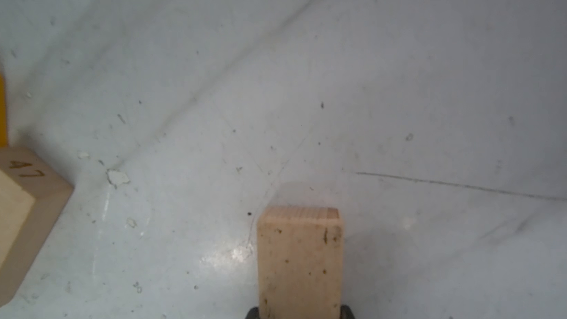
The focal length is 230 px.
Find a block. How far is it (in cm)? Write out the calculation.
Location: (298, 233)
Opposite edges: (259, 300), (340, 300)
Size in the image = 340 − 259 = 81 px
Real size ≈ 2.7 cm
Distance from the camera = focal length × real size / size in the image = 230 × 2.7 / 81 = 7.7 cm
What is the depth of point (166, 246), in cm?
9.6
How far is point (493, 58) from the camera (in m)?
0.072
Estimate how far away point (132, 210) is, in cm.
9.4
